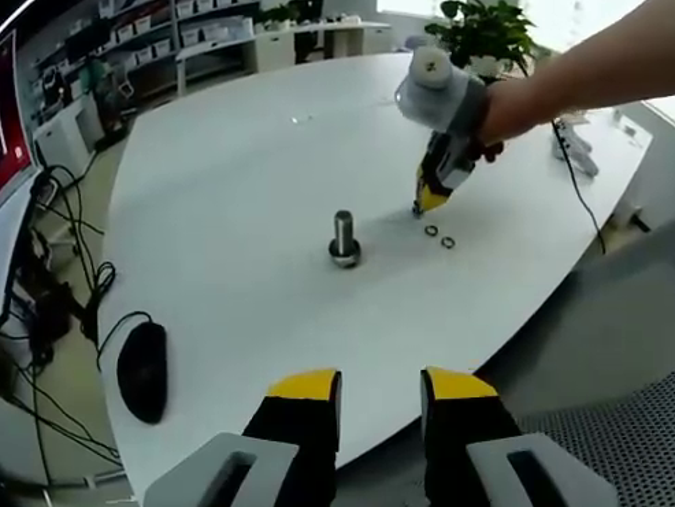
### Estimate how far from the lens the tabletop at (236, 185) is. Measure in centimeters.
45.4 centimeters

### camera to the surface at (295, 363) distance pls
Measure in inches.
10.4 inches

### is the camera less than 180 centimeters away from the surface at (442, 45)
Yep

